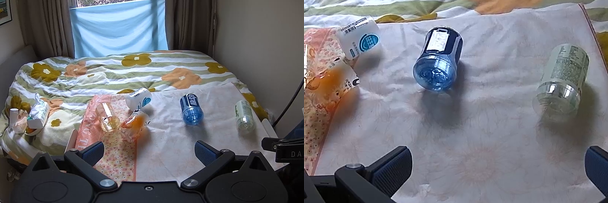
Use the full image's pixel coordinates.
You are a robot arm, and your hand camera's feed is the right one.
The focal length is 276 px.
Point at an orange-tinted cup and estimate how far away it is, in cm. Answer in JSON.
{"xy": [340, 82], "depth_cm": 37.2}
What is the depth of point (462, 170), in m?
0.330
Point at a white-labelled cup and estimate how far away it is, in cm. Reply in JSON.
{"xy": [362, 39], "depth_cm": 44.2}
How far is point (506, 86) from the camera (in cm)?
42.2
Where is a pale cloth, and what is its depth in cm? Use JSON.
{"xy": [485, 163], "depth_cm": 33.7}
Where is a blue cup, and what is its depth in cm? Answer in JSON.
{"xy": [439, 64], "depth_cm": 38.3}
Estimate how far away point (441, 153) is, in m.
0.347
